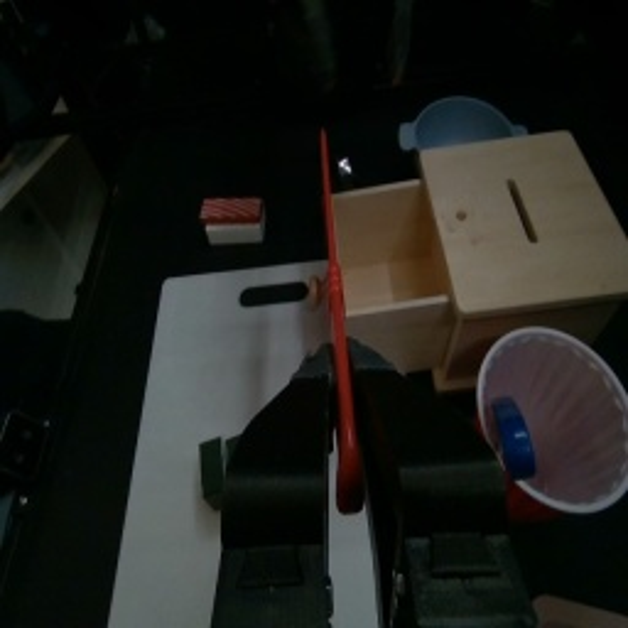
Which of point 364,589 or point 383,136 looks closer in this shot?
point 364,589

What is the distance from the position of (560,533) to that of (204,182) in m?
0.502

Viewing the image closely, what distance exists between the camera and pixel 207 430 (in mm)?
375

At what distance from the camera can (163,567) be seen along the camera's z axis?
32.3 centimetres

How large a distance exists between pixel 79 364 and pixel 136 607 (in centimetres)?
20.7

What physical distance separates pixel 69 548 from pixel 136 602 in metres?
0.076

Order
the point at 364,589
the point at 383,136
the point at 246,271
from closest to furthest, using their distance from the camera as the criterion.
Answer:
1. the point at 364,589
2. the point at 246,271
3. the point at 383,136

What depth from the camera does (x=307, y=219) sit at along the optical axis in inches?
19.30

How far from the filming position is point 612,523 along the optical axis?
320 millimetres

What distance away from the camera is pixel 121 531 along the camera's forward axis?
1.111 feet

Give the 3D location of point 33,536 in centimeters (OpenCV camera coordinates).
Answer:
(-25.4, 14.9, 34.1)

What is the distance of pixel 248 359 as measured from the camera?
0.407 meters

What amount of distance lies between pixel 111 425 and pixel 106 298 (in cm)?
13.0

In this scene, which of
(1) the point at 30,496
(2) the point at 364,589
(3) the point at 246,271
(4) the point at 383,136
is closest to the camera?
(2) the point at 364,589

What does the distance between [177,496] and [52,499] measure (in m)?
0.120

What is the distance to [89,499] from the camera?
1.156 feet

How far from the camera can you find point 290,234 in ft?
1.576

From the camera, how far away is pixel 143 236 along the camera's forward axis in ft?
1.622

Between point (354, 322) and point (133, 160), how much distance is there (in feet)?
1.374

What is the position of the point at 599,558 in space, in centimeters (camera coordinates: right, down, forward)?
(23.1, 14.8, 31.0)

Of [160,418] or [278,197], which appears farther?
[278,197]

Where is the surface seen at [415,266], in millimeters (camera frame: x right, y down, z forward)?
(114, -42, 442)

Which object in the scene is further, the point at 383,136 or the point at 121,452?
the point at 383,136
